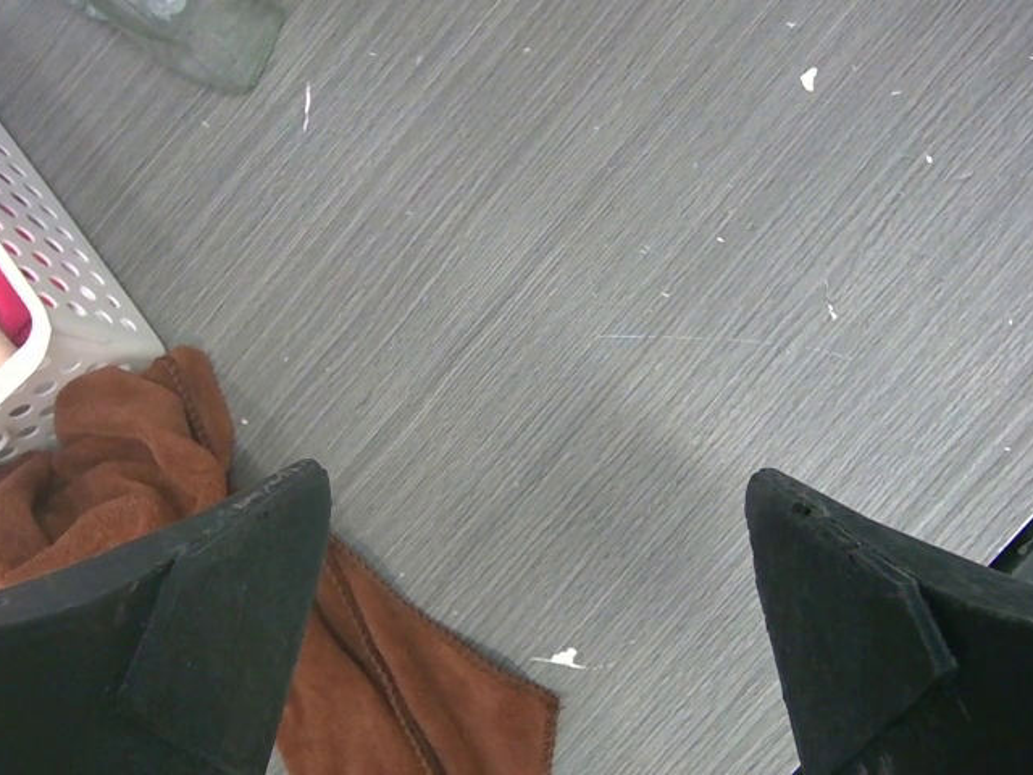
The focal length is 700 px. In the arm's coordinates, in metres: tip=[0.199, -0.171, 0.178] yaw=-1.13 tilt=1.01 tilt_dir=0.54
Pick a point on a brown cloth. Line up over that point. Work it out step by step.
Brown cloth: at (402, 706)
Going straight down, the gripper lands at: (599, 480)
Error right in the image ≈ -0.085 m
Error up in the image ≈ -0.097 m
Image right, in the arm's axes = (cos(yaw), sin(yaw)) = (cos(-1.13), sin(-1.13)) = (0.427, -0.904)
Image up, in the arm's axes = (-sin(yaw), cos(yaw)) = (0.904, 0.427)
Move = error right × image right + error up × image up = -0.085 × (0.427, -0.904) + (-0.097) × (0.904, 0.427) = (-0.124, 0.035) m
Goal = tip + move = (0.199, -0.171) + (-0.124, 0.035) = (0.075, -0.136) m
Length of the move = √((-0.124)² + 0.035²) = 0.129 m
Lined up before the move (within 0.02 m)? 0.129 ≥ 0.02, so no
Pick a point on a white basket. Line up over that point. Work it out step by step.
White basket: at (87, 335)
Going straight down, the gripper lands at: (599, 480)
Error right in the image ≈ -0.210 m
Error up in the image ≈ 0.059 m
Image right, in the arm's axes = (cos(yaw), sin(yaw)) = (cos(-1.13), sin(-1.13)) = (0.427, -0.904)
Image up, in the arm's axes = (-sin(yaw), cos(yaw)) = (0.904, 0.427)
Move = error right × image right + error up × image up = -0.210 × (0.427, -0.904) + 0.059 × (0.904, 0.427) = (-0.036, 0.215) m
Goal = tip + move = (0.199, -0.171) + (-0.036, 0.215) = (0.163, 0.044) m
Length of the move = √((-0.036)² + 0.215²) = 0.218 m
Lined up before the move (within 0.02 m)? 0.218 ≥ 0.02, so no
